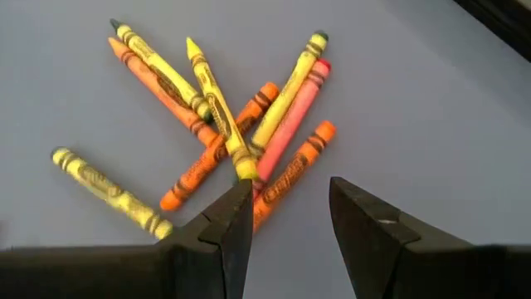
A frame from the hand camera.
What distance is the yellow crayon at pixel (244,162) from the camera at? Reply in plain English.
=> The camera is 4.8 inches from the yellow crayon at pixel (244,162).
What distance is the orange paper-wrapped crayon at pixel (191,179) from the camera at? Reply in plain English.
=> The camera is 5.3 inches from the orange paper-wrapped crayon at pixel (191,179).
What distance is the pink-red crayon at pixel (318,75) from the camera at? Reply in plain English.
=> The camera is 5.4 inches from the pink-red crayon at pixel (318,75).
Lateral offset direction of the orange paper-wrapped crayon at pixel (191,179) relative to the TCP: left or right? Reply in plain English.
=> I'd say left.
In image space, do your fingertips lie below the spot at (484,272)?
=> No.
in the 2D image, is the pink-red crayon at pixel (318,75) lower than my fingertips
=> No.
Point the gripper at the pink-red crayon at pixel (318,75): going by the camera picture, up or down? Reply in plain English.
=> Go up.
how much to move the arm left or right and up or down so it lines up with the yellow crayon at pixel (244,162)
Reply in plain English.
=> Move 0.8 inches to the left and 0.3 inches up to align with the yellow crayon at pixel (244,162).
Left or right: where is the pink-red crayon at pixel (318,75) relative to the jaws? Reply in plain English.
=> Right, that's it.
